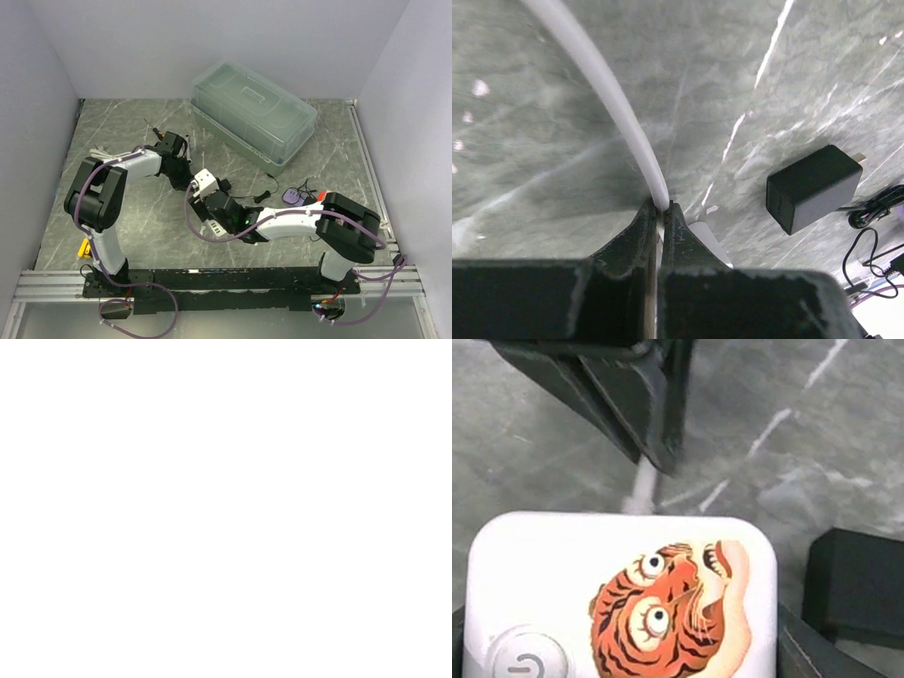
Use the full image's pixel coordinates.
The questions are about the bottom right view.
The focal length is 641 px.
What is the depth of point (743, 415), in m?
0.254
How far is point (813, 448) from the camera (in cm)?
25.4
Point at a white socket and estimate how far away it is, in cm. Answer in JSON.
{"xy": [608, 571], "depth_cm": 11.2}
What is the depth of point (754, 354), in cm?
26.2
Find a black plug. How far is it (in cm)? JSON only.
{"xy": [884, 590], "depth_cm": 21.5}
